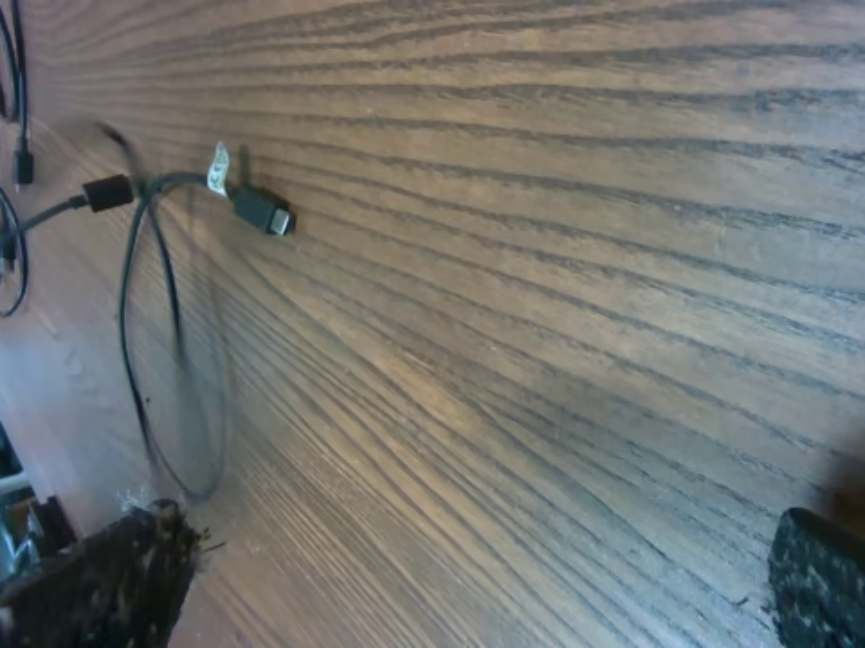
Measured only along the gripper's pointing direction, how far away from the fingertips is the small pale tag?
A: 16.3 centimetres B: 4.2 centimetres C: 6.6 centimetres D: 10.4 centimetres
A: 16.3 centimetres
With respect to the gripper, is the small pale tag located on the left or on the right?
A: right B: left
B: left
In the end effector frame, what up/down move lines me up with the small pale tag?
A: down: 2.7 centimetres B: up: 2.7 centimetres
B: up: 2.7 centimetres
